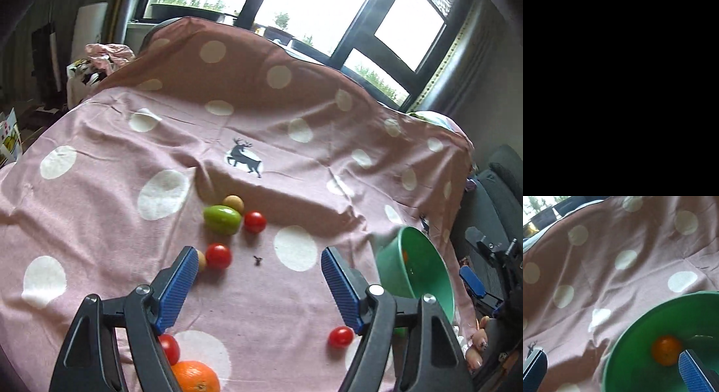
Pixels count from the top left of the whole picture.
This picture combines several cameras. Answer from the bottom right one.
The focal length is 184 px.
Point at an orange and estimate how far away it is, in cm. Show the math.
Pixel: (666, 350)
Opposite edges: (660, 364), (672, 335)
Apparent size = √((672 − 660)² + (364 − 335)²) = 31 px
Real size ≈ 4.2 cm
Distance = focal length × real size / apparent size = 184 × 4.2 / 31 = 24.9 cm
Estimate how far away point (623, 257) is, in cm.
49.1
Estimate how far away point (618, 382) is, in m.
0.212
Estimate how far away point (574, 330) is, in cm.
41.2
